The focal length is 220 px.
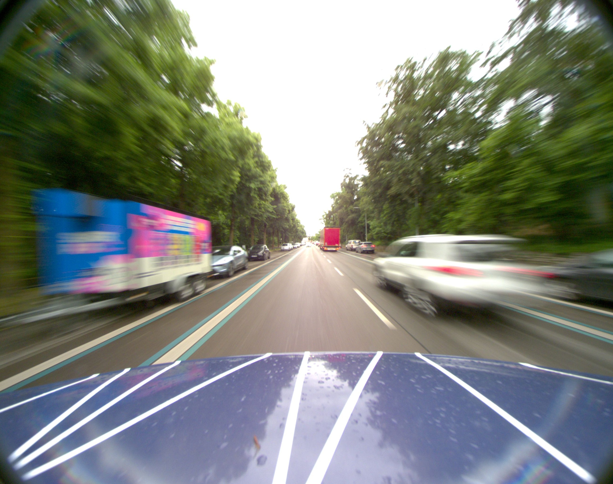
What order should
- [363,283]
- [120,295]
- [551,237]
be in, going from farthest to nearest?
[551,237] > [363,283] > [120,295]

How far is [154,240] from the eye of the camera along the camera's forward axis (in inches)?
208

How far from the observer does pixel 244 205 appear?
20588 mm

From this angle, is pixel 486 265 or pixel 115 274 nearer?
pixel 486 265

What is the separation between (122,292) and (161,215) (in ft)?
6.72

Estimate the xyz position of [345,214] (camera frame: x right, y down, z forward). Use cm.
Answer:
(828, -656, 4709)

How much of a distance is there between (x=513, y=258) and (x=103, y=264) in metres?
7.27

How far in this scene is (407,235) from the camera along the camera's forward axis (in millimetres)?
31461

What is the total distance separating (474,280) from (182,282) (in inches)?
258

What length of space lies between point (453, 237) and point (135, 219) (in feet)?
66.8

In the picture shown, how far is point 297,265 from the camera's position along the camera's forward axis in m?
15.5

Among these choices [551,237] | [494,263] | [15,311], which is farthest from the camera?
[551,237]

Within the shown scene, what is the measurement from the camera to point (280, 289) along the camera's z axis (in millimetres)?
7785

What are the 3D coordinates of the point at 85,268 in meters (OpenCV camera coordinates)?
(-4.66, 0.50, 4.51)

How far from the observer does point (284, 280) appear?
9555 mm

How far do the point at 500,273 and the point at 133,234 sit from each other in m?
6.61

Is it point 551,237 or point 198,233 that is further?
point 551,237

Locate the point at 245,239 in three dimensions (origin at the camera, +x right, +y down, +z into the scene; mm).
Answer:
(-13977, -1047, 48551)

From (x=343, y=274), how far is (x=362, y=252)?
20387mm

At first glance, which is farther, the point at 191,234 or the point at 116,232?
the point at 191,234

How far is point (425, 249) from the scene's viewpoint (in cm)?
459

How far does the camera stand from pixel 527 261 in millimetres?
2890

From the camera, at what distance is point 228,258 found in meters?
10.5
